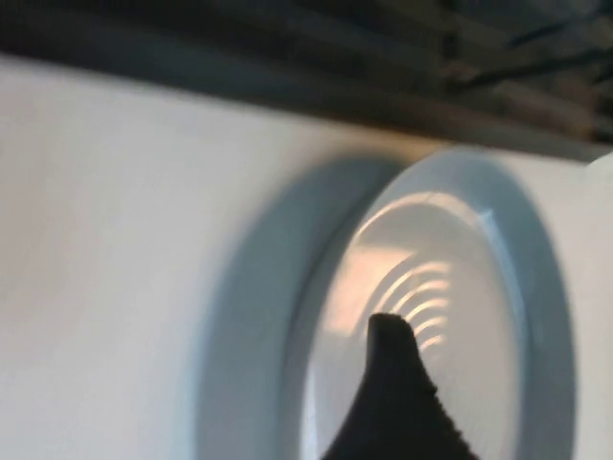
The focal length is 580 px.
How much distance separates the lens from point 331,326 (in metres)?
0.194

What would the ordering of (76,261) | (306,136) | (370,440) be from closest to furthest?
(370,440)
(76,261)
(306,136)

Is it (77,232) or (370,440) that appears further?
(77,232)

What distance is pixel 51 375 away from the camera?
139 mm

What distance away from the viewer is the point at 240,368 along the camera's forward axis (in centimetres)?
17.1

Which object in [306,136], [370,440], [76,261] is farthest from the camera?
[306,136]

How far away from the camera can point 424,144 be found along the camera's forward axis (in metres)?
0.245

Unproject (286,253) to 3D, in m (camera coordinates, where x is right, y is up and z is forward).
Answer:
(-0.004, -0.005, 0.188)

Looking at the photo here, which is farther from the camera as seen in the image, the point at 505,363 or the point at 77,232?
the point at 505,363

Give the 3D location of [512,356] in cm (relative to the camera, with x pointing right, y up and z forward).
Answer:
(9.7, -5.5, 26.8)

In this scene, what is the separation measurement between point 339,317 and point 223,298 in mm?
46

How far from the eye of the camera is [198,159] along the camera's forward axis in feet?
0.555

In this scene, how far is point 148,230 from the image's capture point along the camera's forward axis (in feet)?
0.516

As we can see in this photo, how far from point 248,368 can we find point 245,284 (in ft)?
0.082

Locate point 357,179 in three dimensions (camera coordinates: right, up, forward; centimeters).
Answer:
(2.1, 2.2, 21.6)

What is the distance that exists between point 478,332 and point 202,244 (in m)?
0.139

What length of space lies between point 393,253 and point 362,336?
0.036 m

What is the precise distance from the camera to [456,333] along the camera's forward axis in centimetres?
24.0

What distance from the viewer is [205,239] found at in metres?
0.169

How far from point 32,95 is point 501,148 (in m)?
0.211

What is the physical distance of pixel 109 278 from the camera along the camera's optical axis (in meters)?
0.150

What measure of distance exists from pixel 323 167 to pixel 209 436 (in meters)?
0.096
